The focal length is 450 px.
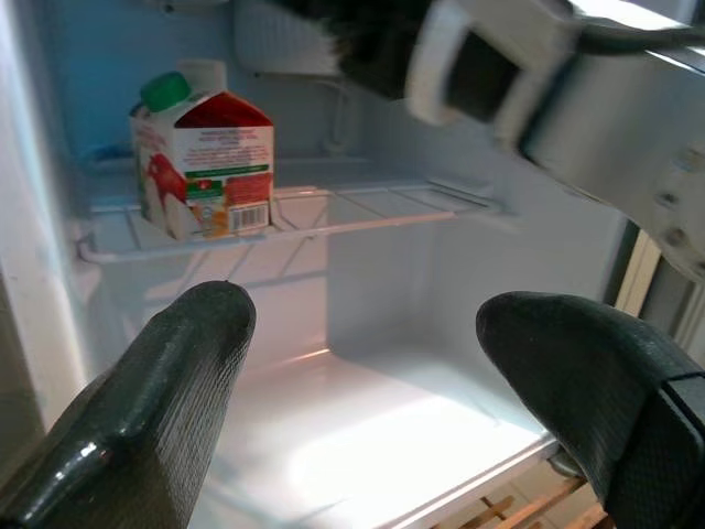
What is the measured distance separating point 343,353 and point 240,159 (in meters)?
0.26

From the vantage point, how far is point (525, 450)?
1.299 ft

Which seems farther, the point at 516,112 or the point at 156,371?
the point at 516,112

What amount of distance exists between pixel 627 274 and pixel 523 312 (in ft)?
1.00

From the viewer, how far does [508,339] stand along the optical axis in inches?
3.80

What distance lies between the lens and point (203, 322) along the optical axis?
76 millimetres

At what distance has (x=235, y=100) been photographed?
27.6 centimetres

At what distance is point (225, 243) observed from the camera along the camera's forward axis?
30.5 centimetres

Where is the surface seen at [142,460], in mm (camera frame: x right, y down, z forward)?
(-27, 25, 57)

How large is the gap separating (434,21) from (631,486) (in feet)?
0.41

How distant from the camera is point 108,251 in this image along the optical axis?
0.887ft

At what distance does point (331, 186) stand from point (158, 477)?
0.40 metres

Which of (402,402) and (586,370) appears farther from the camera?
(402,402)

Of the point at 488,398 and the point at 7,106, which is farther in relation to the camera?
the point at 488,398

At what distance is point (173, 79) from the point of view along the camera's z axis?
0.27 meters

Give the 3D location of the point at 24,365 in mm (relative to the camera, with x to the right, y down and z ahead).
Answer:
(-125, 37, 167)

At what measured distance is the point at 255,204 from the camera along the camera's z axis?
0.31 metres

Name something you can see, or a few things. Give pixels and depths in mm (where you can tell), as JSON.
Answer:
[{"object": "juice carton", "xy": [204, 165], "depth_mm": 278}, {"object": "wire shelf", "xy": [365, 204]}]
